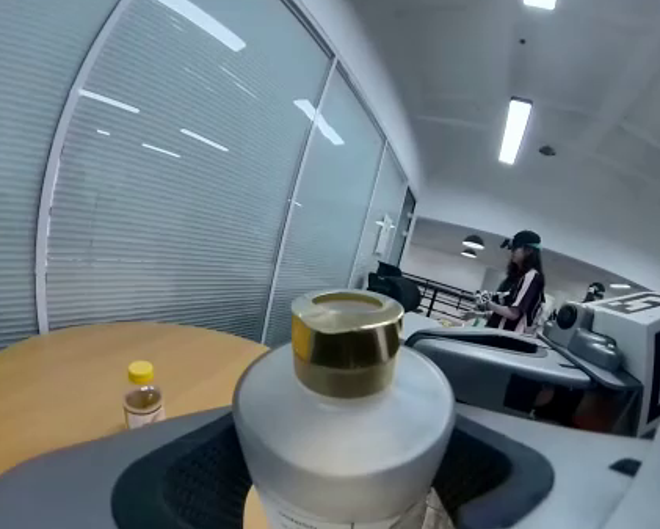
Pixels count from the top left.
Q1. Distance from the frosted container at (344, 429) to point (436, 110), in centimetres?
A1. 387.4 cm

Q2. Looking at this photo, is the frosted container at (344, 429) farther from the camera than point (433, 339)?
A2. Nope

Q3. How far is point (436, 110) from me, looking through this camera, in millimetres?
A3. 2875 mm

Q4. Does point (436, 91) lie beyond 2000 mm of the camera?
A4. Yep

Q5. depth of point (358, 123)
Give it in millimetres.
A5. 1742 mm

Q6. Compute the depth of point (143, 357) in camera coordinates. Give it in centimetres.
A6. 55.6 cm

